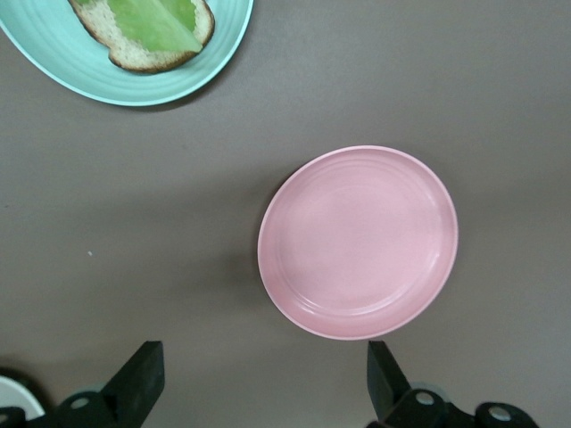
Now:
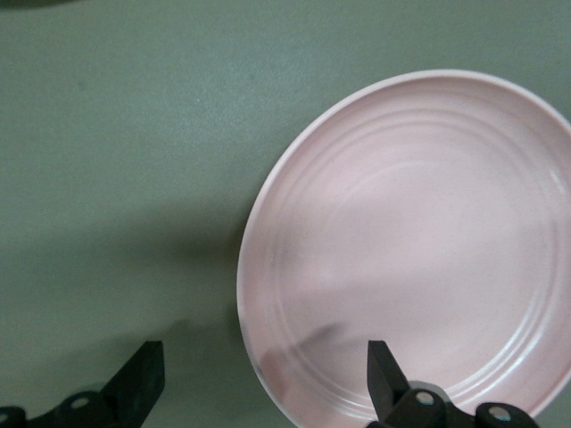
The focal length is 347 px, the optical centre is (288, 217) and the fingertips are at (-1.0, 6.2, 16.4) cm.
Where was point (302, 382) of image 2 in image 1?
[285, 291]
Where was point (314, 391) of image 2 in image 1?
[291, 297]
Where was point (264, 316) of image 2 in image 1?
[268, 254]
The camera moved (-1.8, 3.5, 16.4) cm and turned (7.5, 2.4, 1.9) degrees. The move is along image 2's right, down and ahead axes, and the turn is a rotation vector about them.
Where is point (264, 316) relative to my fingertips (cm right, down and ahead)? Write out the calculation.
Same point in image 1: (268, 254)
Lens distortion: small, but the point shifts too little to triangulate reliably
Depth by eye: about 16.3 cm
Right of the camera = (x - centre x) * depth / focal length = (264 - 288) * 16.3 / 347 = -1.1 cm
Down from the camera = (y - centre y) * depth / focal length = (316 - 217) * 16.3 / 347 = 4.7 cm
Offset = (right, down, depth) - fingertips = (-1.1, 4.7, 16.3) - (-1.0, 6.2, 16.4) = (-0.1, -1.5, -0.1) cm
Between the fingers? maybe
